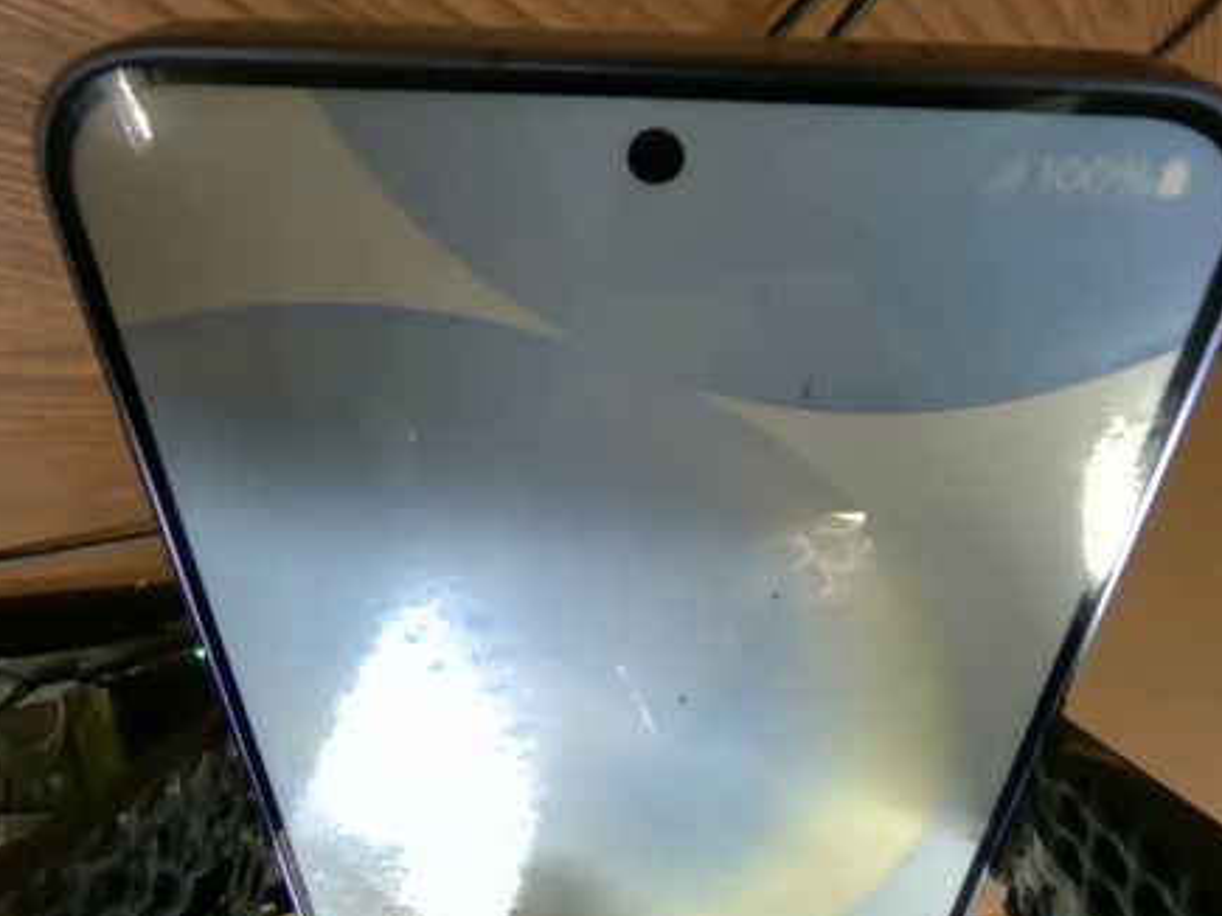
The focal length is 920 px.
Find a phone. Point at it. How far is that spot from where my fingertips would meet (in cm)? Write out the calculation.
Where the fingertips would meet: at (644, 754), depth ≈ 9.5 cm
Phone: at (653, 543), depth ≈ 7.4 cm
Forward = object depth - fingertip depth = 7.4 - 9.5 = -2.1 cm
Right of the fingertips ≈ 0.1 cm
Down from the fingertips ≈ -2.5 cm
Distance = √(forward² + right² + down²) = √((-2.1)² + 0.1² + (-2.5)²) = 3.3 cm
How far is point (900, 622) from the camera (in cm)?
7.7
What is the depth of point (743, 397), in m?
0.067
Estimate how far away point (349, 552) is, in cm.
7.5
